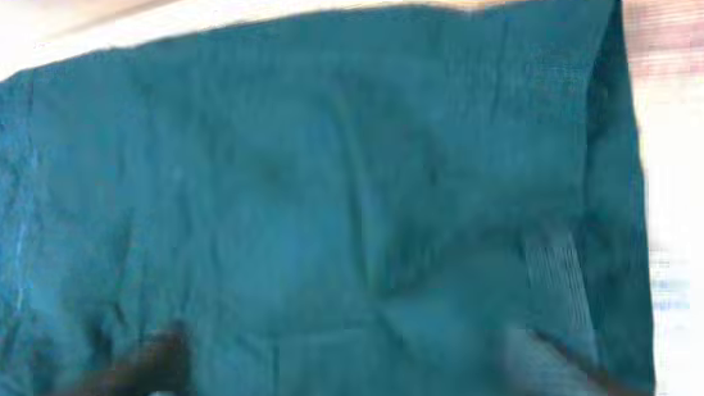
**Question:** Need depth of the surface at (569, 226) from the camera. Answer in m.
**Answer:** 0.202

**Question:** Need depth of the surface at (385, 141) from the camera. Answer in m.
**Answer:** 0.240

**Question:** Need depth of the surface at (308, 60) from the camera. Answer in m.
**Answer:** 0.266

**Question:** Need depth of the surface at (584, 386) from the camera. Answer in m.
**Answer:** 0.066

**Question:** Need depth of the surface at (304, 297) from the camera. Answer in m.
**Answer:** 0.244

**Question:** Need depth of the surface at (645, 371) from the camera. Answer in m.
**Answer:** 0.184

